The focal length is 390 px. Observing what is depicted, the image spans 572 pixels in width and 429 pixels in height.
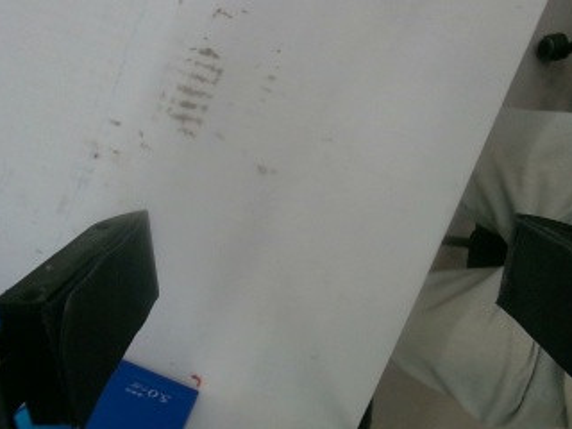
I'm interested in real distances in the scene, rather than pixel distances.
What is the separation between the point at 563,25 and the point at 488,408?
3.089 ft

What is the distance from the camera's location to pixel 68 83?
1.028 feet

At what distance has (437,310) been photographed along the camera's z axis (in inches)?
18.31

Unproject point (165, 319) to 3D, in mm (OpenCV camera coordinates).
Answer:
(-101, 88, 324)

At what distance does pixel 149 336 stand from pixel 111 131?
0.569 feet

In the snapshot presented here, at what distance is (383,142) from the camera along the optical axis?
0.317 m

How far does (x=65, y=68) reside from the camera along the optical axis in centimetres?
31.3

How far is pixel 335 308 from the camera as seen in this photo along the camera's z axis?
32.5 cm

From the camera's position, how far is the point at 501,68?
0.314m

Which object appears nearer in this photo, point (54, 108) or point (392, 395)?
point (54, 108)

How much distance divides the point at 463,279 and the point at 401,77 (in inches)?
11.61

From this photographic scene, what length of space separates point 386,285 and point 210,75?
22.6 cm

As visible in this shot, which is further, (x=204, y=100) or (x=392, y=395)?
(x=392, y=395)

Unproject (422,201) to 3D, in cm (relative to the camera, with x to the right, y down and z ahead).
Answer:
(11.4, -1.1, 32.0)

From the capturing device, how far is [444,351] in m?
0.453

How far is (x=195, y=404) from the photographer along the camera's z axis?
12.95 inches

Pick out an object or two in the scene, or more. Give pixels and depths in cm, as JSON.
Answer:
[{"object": "blue box", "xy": [136, 399], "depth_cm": 28.4}]
